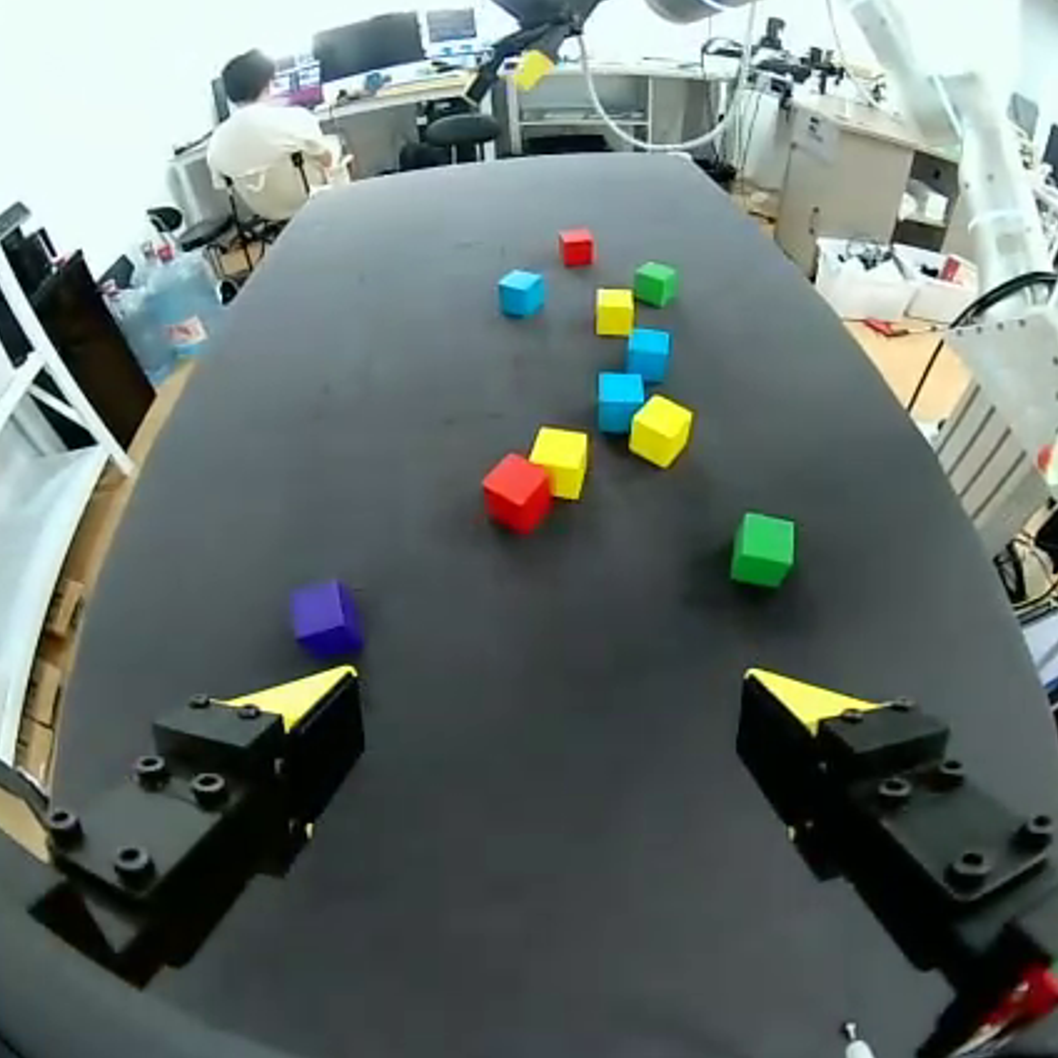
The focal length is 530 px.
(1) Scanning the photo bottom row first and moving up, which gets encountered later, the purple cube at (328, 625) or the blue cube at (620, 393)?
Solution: the blue cube
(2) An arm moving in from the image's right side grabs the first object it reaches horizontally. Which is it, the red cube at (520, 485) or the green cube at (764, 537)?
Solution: the green cube
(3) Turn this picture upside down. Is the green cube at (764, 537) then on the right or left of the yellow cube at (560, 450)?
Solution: left
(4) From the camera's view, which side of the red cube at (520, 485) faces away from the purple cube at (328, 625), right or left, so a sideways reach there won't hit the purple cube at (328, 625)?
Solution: right
